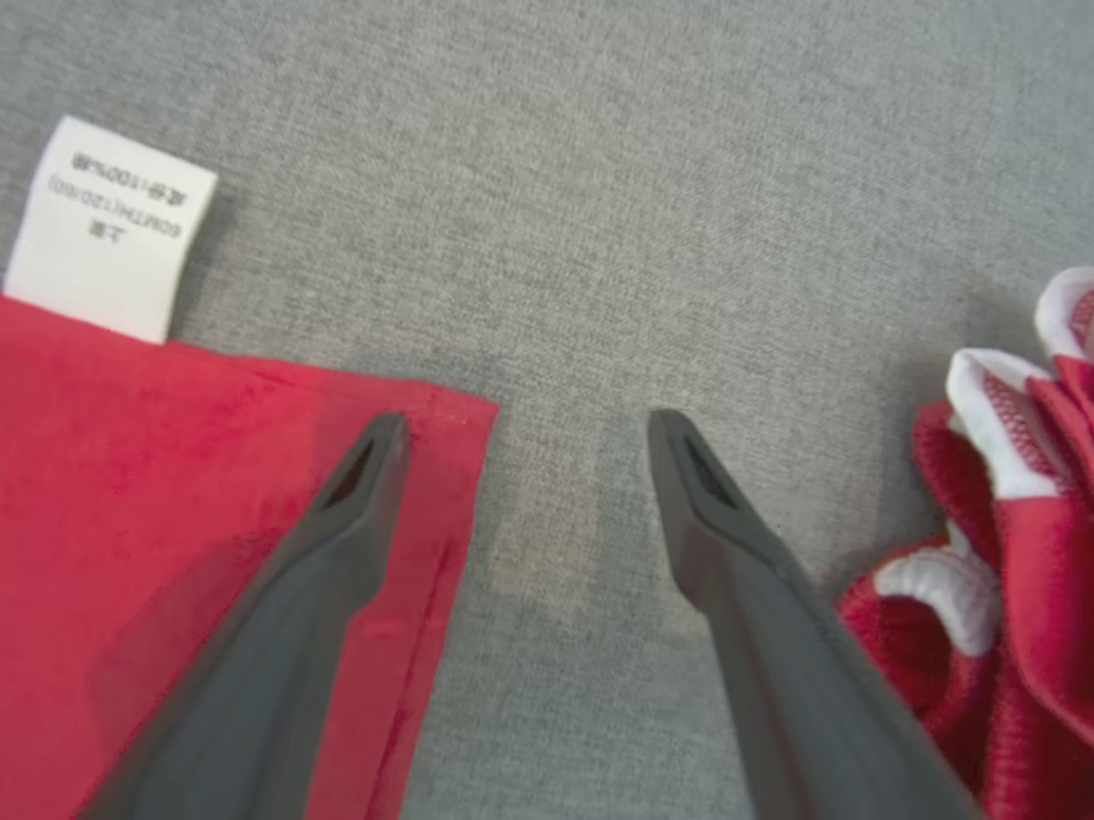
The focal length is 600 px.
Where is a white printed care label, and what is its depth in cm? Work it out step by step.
Pixel: (117, 196)
Edges: (80, 318), (137, 143)
Size in the image = sqrt((137 - 80)**2 + (318 - 143)**2) = 184 px
Physical size ~ 3.0 cm
Depth = focal length * physical size / size in the image = 600 * 3.0 / 184 = 9.8 cm
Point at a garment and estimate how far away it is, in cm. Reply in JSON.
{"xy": [20, 483], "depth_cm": 9.8}
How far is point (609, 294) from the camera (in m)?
0.127
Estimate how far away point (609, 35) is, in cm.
13.1
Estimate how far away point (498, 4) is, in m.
0.125
